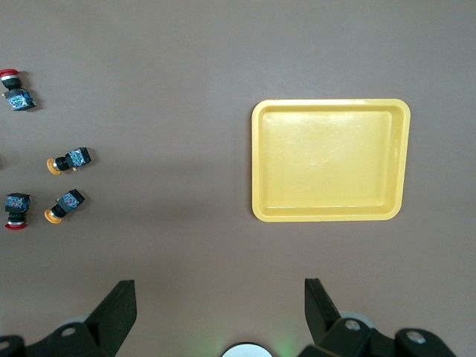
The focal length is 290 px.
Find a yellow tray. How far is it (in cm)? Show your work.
Position in the image: (331, 161)
Opposite edges: (251, 161), (405, 159)
Apparent span = sqrt((405 - 251)**2 + (161 - 159)**2) = 154 px
Physical span ~ 33.7 cm
Distance from the camera = focal length * physical span / apparent span = 290 * 33.7 / 154 = 63.5 cm
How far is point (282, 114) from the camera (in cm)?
62.6
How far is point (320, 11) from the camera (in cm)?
58.5
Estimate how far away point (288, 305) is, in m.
0.715
